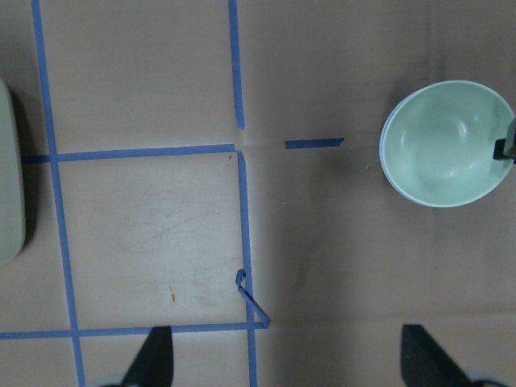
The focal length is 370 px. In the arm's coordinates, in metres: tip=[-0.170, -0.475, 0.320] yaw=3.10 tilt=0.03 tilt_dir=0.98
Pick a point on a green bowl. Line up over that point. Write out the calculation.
Green bowl: at (441, 132)
Going straight down, the gripper lands at: (273, 206)
Error right in the image ≈ 0.206 m
Error up in the image ≈ 0.093 m
Image right, in the arm's axes = (cos(yaw), sin(yaw)) = (cos(3.10), sin(3.10)) = (-0.999, 0.042)
Image up, in the arm's axes = (-sin(yaw), cos(yaw)) = (-0.042, -0.999)
Move = error right × image right + error up × image up = 0.206 × (-0.999, 0.042) + 0.093 × (-0.042, -0.999) = (-0.210, -0.084) m
Goal = tip + move = (-0.170, -0.475) + (-0.210, -0.084) = (-0.380, -0.559) m
Distance to move = √((-0.210)² + (-0.084)²) = 0.226 m
Lined up to begin with (within 0.02 m)? 0.226 ≥ 0.02, so no
